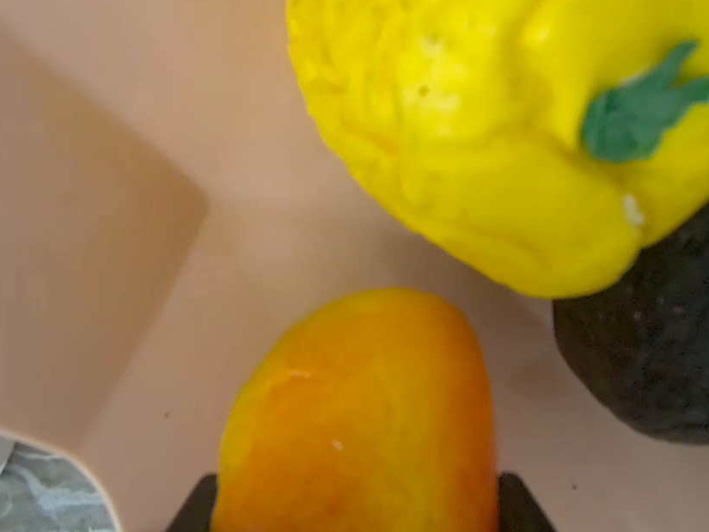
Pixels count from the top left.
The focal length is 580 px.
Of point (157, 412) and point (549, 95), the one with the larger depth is point (157, 412).
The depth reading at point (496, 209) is 6.2 centimetres.
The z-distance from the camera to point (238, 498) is 8.4 centimetres.
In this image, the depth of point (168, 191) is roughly 10.9 centimetres.
